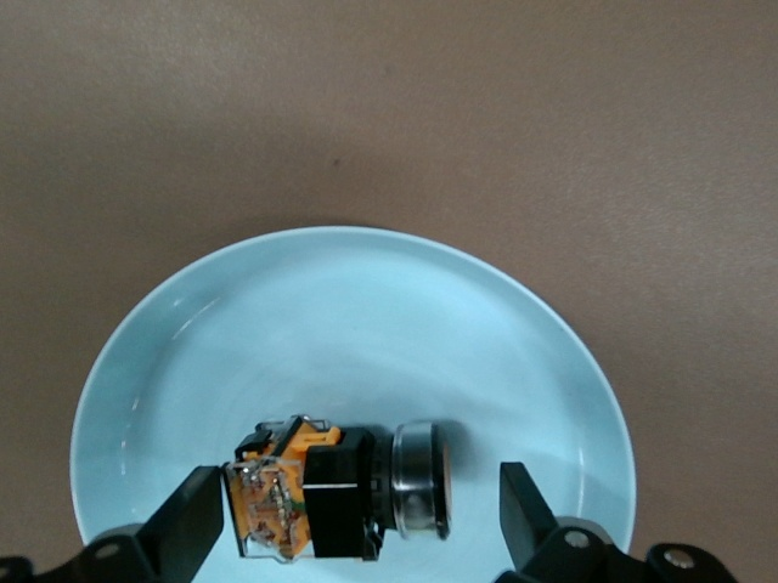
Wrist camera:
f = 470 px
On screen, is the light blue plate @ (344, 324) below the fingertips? no
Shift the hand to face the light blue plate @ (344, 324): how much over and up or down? left: 0.6 centimeters, up: 5.3 centimeters
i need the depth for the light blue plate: around 15.6 centimeters
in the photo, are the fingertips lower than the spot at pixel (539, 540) no
